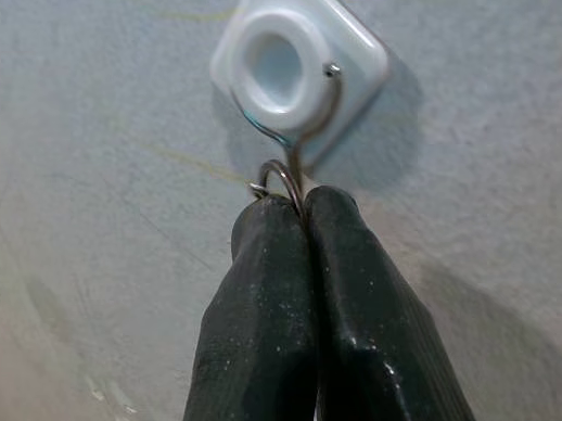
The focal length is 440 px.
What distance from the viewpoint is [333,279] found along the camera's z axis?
69 millimetres

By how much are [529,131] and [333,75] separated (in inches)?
1.67

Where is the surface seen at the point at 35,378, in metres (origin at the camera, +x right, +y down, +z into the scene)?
(-0.207, 0.141, 0.374)

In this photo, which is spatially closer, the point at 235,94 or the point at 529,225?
the point at 529,225

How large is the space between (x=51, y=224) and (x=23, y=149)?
0.040m

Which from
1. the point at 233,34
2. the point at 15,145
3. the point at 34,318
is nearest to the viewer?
the point at 233,34

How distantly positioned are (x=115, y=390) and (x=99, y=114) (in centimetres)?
18.0

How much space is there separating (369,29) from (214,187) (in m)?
0.071

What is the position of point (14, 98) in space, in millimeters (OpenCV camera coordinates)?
(-119, -50, 193)

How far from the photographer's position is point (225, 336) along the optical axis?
6.1 centimetres

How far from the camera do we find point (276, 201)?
101mm

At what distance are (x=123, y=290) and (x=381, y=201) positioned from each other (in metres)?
0.146

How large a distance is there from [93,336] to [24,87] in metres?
0.143

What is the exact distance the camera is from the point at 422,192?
10.4 cm

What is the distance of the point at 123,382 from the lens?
256 millimetres

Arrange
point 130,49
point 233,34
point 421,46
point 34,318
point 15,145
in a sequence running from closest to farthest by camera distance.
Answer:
1. point 421,46
2. point 233,34
3. point 130,49
4. point 15,145
5. point 34,318

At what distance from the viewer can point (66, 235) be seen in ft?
0.724

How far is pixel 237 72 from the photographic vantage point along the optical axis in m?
0.112

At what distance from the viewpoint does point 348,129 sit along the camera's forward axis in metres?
0.108

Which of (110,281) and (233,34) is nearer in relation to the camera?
(233,34)

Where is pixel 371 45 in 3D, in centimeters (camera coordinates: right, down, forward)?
(2.0, -3.6, 9.3)

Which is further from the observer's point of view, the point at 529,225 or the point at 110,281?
the point at 110,281

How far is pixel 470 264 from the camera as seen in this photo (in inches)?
4.13
